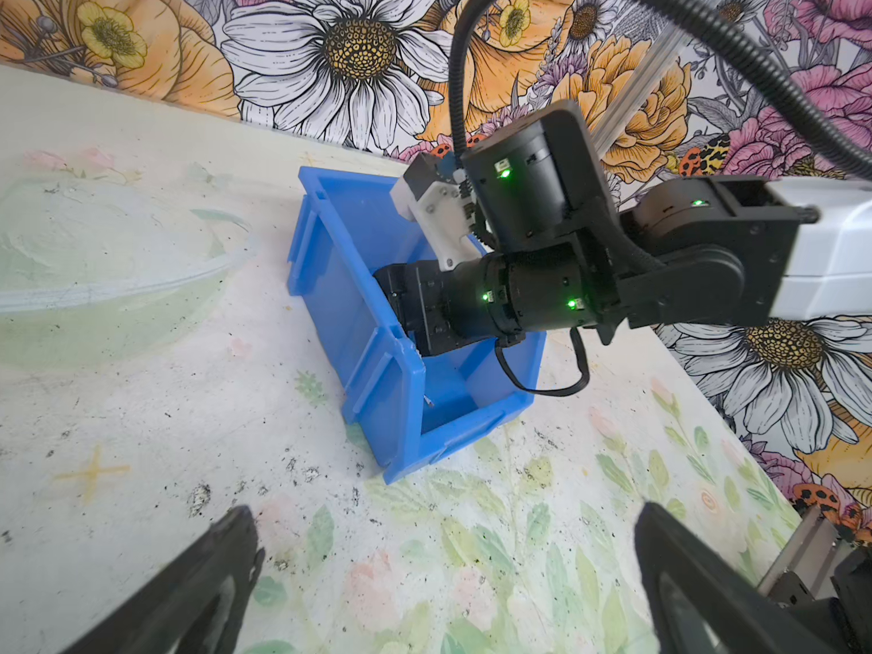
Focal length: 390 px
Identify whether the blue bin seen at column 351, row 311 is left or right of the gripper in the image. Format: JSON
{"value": "left"}
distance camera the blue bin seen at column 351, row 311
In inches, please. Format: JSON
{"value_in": 12.2}
